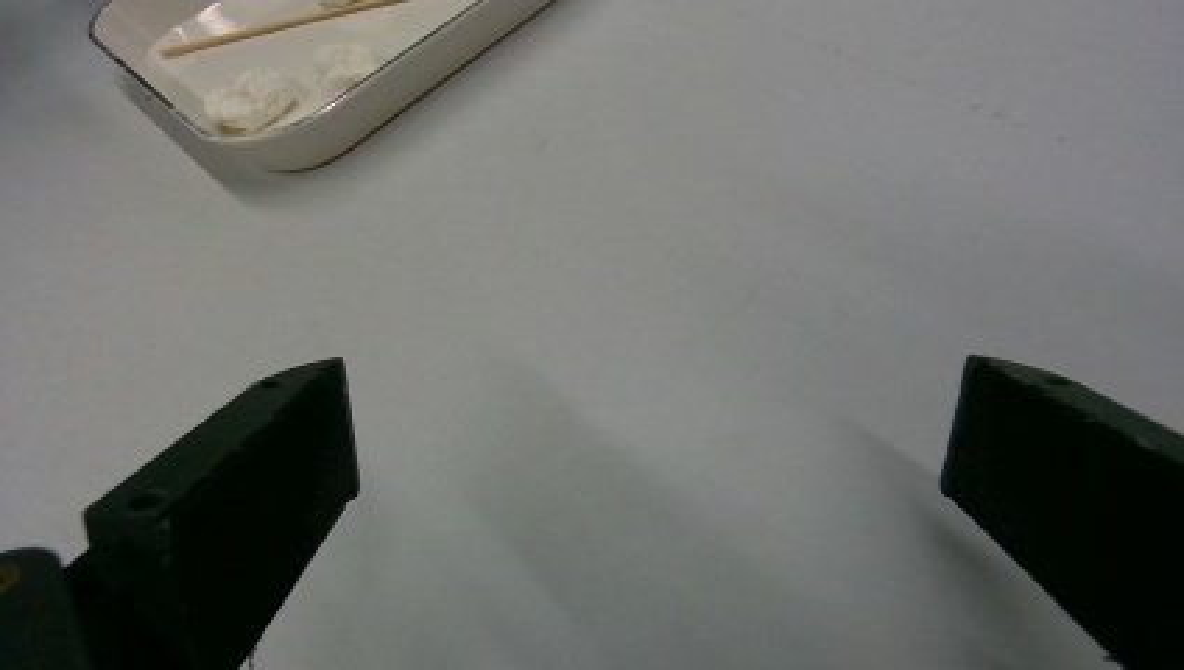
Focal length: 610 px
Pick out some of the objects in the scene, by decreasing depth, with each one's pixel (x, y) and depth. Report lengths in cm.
1. white cotton ball: [258, 99]; 19.2 cm
2. white cotton ball: [342, 68]; 18.9 cm
3. white enamel tray: [420, 43]; 17.7 cm

